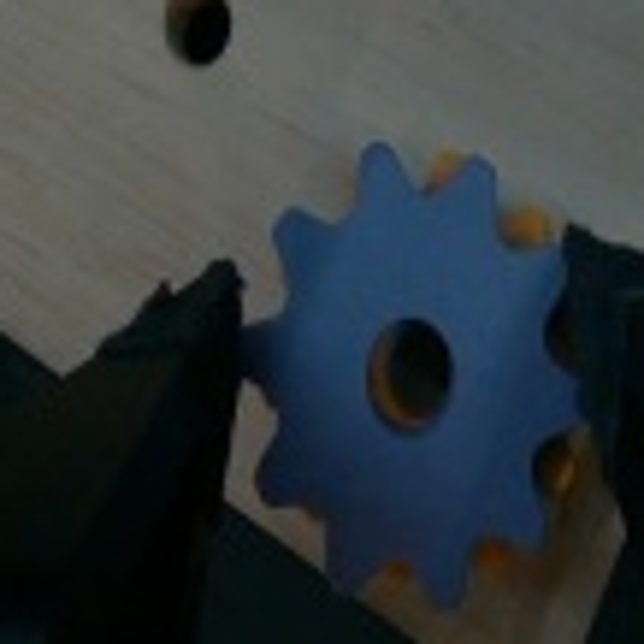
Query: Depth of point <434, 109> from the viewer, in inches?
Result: 6.6 inches
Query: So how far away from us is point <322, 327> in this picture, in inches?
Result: 5.6 inches
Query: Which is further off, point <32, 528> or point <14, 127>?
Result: point <14, 127>
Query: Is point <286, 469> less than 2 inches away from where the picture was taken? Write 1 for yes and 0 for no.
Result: 0
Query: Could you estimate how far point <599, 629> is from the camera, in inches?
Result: 11.3 inches
